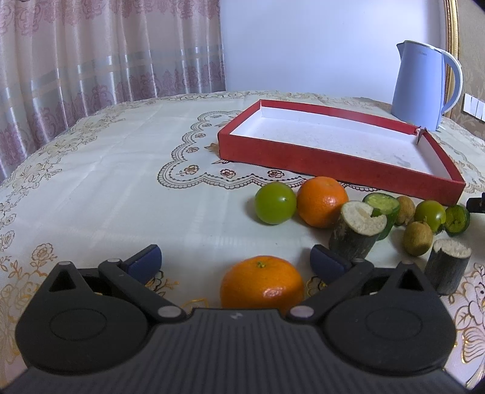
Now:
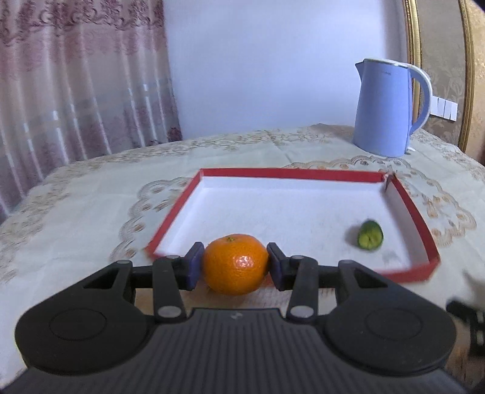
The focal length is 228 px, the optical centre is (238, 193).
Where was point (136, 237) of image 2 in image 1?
[198, 141]
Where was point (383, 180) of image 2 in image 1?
[416, 134]
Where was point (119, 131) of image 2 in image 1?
[169, 85]
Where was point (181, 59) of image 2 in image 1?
[233, 28]
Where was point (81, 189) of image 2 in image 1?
[138, 115]
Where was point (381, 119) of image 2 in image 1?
[416, 93]
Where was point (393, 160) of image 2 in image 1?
hidden
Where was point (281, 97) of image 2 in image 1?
[326, 75]
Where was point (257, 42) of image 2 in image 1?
[308, 21]
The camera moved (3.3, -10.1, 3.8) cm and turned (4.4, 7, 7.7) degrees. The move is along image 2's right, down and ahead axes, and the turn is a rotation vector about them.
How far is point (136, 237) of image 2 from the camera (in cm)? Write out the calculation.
Match in image 1: (198, 141)
Lens distortion: too large to triangulate
Estimated depth ≈ 28.2 cm
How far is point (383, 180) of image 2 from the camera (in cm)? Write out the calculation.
Match in image 1: (416, 134)
Lens distortion: too large to triangulate
Estimated depth ≈ 31.0 cm
